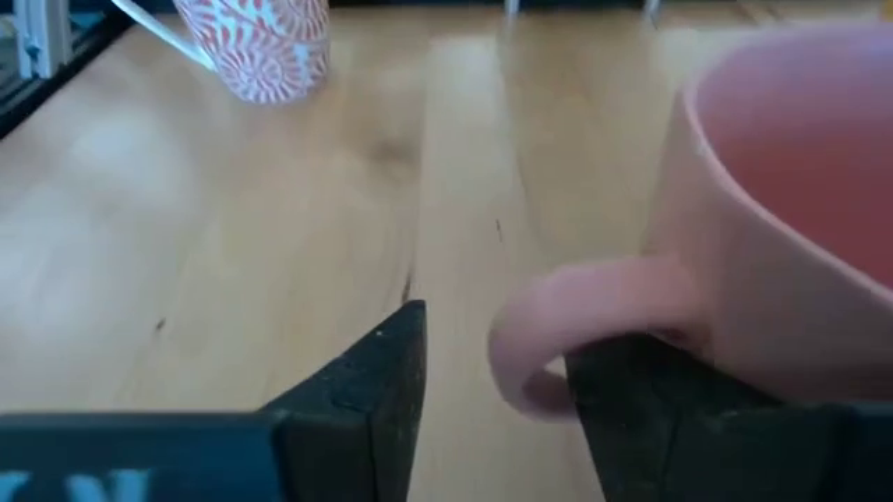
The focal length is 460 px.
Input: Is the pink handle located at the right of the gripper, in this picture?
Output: Yep.
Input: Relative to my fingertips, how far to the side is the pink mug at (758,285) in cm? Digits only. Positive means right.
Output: +3.4
